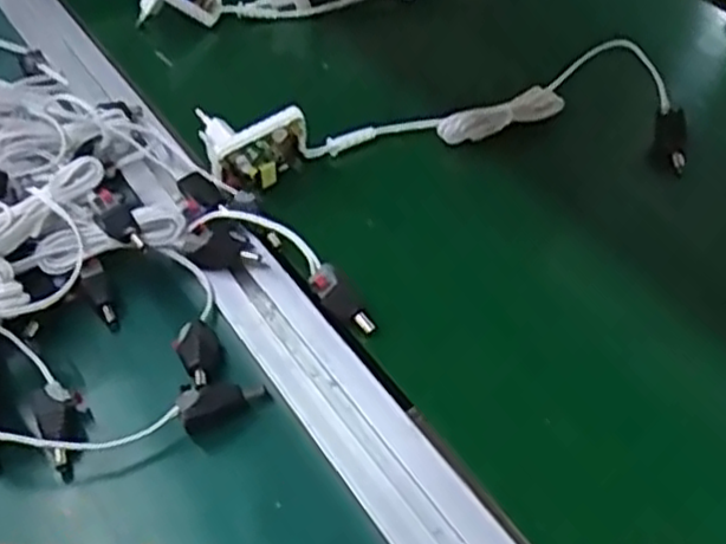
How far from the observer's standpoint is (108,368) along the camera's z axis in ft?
1.403

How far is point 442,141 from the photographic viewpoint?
0.516 m

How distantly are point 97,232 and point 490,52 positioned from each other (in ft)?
1.143

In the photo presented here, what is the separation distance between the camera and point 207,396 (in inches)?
14.98

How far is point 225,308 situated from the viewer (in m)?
0.435

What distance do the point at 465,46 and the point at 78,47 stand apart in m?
0.290

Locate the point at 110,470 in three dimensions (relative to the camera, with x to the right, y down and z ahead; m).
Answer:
(-0.114, 0.090, 0.386)

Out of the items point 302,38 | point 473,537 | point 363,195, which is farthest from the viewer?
point 302,38

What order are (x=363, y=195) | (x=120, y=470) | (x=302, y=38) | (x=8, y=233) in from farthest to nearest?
(x=302, y=38) > (x=363, y=195) > (x=8, y=233) > (x=120, y=470)

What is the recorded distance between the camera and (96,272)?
1.457 ft

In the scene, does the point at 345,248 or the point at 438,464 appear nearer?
the point at 438,464

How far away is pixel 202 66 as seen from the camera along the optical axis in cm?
64.6

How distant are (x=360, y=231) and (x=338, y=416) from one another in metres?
0.121

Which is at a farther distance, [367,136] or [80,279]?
[367,136]

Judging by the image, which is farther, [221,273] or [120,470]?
[221,273]

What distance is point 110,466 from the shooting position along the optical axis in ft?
1.261

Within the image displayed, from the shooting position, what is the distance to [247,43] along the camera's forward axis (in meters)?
0.653

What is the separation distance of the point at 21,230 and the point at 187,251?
0.082 meters

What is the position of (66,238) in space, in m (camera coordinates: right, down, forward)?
(-0.153, -0.017, 0.442)

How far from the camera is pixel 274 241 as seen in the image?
46.3cm

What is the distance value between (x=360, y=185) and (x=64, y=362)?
0.191m

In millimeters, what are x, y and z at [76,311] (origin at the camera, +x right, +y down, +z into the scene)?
(-145, 20, 432)

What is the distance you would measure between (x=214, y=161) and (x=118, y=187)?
70 millimetres
